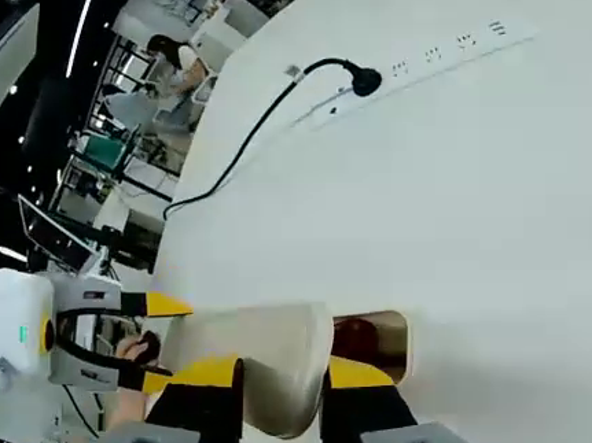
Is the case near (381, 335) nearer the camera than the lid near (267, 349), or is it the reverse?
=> The lid.
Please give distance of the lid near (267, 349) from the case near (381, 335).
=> 9.8 cm.
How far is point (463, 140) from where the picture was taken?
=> 19.8 cm.
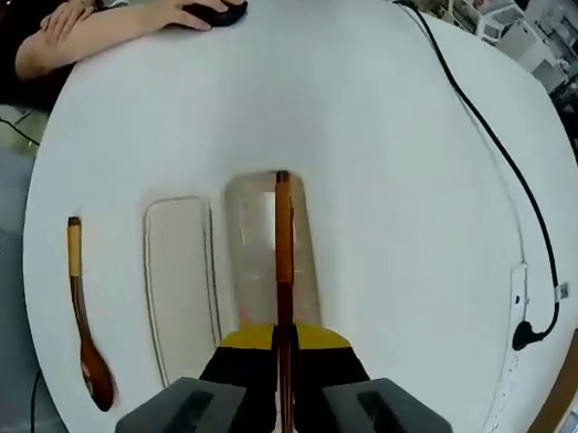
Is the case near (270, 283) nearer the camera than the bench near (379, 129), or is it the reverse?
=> The case.
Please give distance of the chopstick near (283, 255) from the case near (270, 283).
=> 2.3 cm.
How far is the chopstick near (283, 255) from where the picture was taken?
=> 14.3 cm.
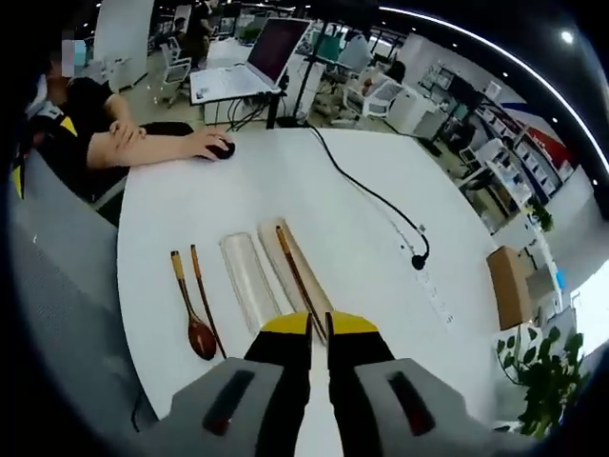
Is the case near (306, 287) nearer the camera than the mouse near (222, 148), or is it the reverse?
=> The case.
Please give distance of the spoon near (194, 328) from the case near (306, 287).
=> 18.9 cm.
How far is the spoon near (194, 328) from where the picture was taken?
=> 21.9 cm.
